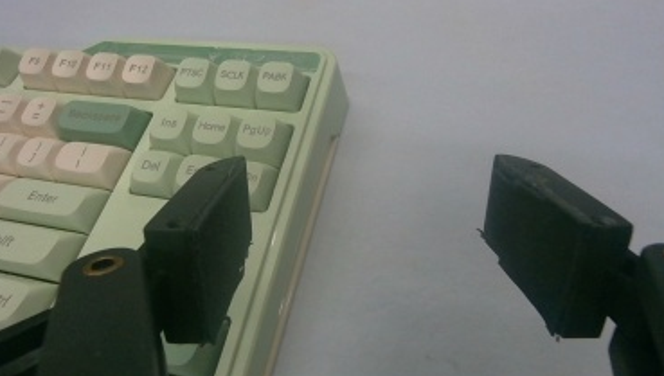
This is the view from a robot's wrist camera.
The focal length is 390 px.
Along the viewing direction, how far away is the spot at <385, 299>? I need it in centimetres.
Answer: Approximately 14.7 centimetres.
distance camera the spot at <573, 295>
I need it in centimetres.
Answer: Approximately 7.2 centimetres.
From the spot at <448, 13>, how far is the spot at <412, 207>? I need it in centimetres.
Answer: Approximately 13.4 centimetres.
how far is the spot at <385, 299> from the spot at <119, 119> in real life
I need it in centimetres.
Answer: Approximately 12.8 centimetres.
